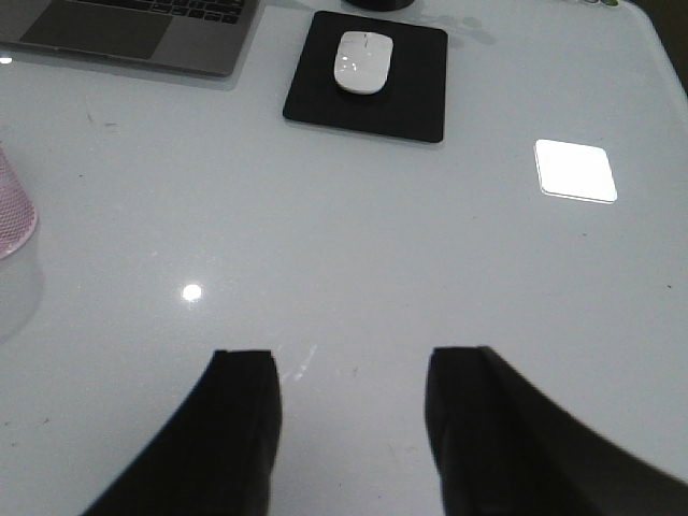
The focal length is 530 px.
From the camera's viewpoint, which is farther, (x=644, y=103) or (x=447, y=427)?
(x=644, y=103)

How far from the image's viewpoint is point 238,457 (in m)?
0.080

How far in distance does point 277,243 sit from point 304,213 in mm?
40

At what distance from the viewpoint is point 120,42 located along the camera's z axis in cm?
56.4

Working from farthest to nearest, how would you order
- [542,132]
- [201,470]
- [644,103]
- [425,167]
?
1. [644,103]
2. [542,132]
3. [425,167]
4. [201,470]

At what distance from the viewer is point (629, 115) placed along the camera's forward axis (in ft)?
1.907

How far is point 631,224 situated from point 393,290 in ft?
0.779

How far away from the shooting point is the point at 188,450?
0.268 feet

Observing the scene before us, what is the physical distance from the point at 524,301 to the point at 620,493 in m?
0.373

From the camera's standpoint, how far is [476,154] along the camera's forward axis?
524 mm

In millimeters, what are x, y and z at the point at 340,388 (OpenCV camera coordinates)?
(0, 99, 366)

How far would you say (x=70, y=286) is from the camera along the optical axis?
1.299 ft

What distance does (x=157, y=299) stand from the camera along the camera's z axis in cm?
39.5

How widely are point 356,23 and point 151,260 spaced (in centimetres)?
39.9

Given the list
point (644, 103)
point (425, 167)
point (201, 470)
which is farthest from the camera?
point (644, 103)

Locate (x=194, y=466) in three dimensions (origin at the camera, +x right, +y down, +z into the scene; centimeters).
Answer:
(-2.2, 3.2, 7.8)

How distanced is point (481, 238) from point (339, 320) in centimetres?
15.1

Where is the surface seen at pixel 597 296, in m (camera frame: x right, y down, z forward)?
(0.208, 0.041, 0.433)

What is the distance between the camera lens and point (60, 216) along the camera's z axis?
43.3cm

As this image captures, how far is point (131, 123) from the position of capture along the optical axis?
506 millimetres

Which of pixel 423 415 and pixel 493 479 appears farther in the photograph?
pixel 423 415

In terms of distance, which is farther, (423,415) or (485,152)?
(485,152)

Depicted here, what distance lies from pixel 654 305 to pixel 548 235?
3.83 inches
